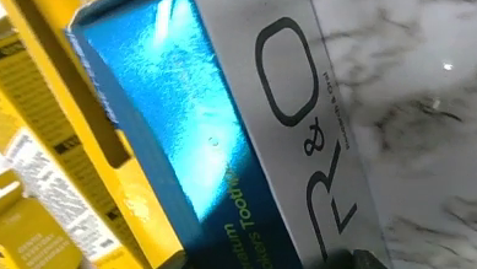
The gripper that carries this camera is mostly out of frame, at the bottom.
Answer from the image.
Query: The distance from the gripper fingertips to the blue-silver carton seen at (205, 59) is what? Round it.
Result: Distance from the claw tips to the blue-silver carton is estimated at 3 inches.
